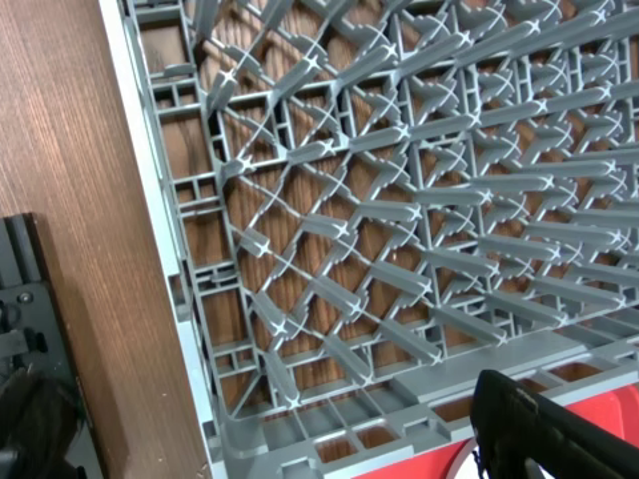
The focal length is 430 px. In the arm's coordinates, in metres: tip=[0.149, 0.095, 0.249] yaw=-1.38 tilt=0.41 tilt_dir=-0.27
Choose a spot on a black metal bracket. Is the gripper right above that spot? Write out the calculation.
Black metal bracket: pixel (7, 319)
Going straight down, the gripper lands at: (203, 252)
Error right in the image ≈ -0.141 m
Error up in the image ≈ -0.044 m
Image right, in the arm's axes = (cos(yaw), sin(yaw)) = (cos(-1.38), sin(-1.38)) = (0.190, -0.982)
Image up, in the arm's axes = (-sin(yaw), cos(yaw)) = (0.982, 0.190)
Move = error right × image right + error up × image up = -0.141 × (0.190, -0.982) + (-0.044) × (0.982, 0.190) = (-0.070, 0.130) m
New position = tip + move = (0.149, 0.095) + (-0.070, 0.130) = (0.079, 0.225) m
Distance to move = √((-0.070)² + 0.130²) = 0.148 m
Lined up (within 0.02 m)? 0.148 ≥ 0.02, so no
